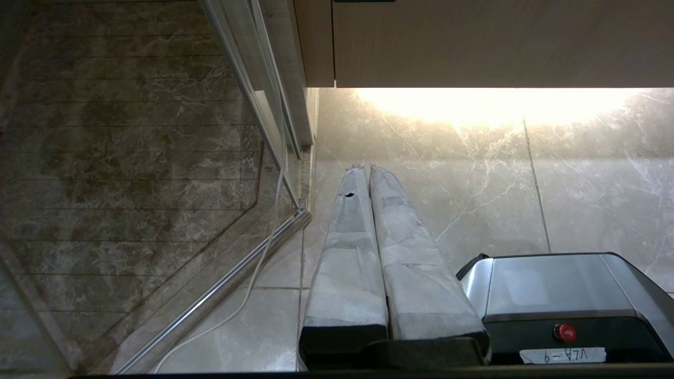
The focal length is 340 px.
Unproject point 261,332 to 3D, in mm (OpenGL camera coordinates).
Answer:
(-134, -271, -666)

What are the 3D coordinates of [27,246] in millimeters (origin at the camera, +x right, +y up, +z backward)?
(-640, -107, -720)

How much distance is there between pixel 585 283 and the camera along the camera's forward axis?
482mm

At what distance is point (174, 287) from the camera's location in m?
0.680

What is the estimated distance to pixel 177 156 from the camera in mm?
790

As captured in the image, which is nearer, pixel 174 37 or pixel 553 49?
pixel 553 49

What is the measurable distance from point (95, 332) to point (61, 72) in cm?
68.1

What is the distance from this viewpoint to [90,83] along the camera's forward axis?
0.872 m

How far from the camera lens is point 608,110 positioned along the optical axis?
85.3 centimetres

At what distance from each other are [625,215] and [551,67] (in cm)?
41.7

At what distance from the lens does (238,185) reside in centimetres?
76.7

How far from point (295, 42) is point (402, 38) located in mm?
174

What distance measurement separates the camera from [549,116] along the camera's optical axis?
2.781 feet

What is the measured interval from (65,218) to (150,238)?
0.659ft

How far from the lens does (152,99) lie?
0.850 m

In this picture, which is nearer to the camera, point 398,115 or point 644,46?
point 644,46

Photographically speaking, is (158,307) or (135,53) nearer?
(158,307)

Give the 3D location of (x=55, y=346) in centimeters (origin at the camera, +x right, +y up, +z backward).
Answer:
(-52.4, -28.8, -64.9)

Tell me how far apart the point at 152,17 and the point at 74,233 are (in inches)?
24.71

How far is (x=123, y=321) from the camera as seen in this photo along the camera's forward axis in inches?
25.96

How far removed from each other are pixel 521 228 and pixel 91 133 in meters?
1.033
